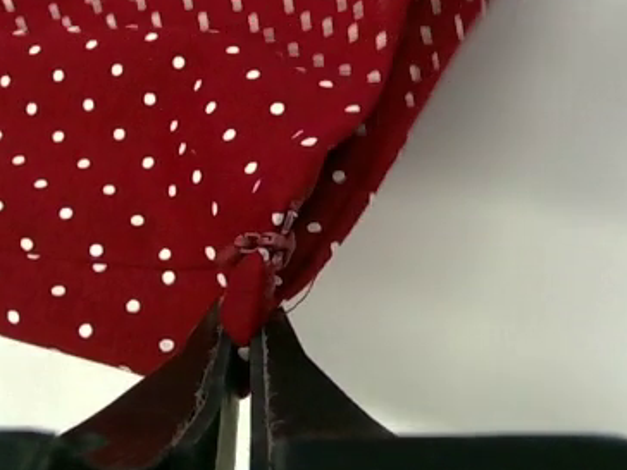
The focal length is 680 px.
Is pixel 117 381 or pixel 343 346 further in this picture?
pixel 117 381

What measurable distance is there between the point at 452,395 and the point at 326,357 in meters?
0.08

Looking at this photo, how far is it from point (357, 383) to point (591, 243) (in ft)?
0.49

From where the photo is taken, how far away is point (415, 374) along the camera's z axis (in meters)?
0.39

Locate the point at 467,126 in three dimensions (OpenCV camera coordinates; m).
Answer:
(0.091, -0.065, 0.411)

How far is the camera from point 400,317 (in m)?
0.40

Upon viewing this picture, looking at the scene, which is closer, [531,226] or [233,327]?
[233,327]

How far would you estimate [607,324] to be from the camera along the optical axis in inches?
13.93

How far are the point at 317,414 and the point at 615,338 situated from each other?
309 millimetres

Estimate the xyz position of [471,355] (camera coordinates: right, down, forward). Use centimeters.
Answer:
(8.5, 6.5, 37.6)

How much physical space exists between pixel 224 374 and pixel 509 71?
1.168 feet

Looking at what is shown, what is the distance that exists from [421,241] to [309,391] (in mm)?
319

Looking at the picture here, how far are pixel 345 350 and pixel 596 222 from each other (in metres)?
0.15

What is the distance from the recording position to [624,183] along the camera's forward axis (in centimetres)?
36.8

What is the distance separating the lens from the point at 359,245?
1.376ft

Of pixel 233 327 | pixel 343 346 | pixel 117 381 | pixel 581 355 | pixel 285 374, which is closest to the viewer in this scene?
pixel 285 374

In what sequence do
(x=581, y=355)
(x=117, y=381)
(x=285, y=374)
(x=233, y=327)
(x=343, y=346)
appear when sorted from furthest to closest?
(x=117, y=381) → (x=343, y=346) → (x=581, y=355) → (x=233, y=327) → (x=285, y=374)

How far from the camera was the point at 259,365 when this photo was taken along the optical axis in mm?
103

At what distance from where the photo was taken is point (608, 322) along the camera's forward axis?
354mm

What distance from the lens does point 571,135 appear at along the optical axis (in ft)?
1.26

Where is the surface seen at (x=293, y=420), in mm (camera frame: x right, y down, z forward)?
(-2, 22, 81)

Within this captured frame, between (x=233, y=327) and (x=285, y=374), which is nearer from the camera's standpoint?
(x=285, y=374)

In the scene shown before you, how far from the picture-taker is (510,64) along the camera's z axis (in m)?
0.41
